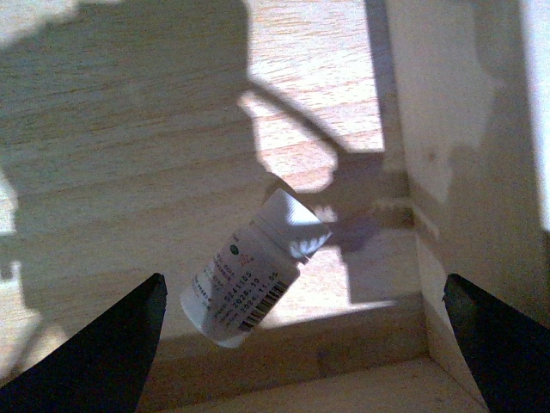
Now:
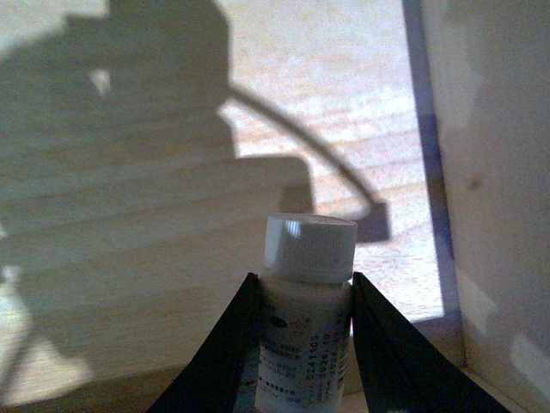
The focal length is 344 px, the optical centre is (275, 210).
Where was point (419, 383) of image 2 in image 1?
on the gripper
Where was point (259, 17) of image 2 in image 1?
out of view
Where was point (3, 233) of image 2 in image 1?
out of view
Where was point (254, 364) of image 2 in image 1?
on the gripper
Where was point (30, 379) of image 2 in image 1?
out of view
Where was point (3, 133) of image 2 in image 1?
out of view
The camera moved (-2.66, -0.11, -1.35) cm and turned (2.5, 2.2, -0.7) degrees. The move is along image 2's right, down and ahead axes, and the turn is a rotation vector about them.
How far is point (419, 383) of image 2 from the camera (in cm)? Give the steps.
Same point in image 1: it moves with the camera, so can't triangulate
Depth ≈ 6.2 cm
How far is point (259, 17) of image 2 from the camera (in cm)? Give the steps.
Same point in image 1: out of view, so can't triangulate
Depth ≈ 14.8 cm
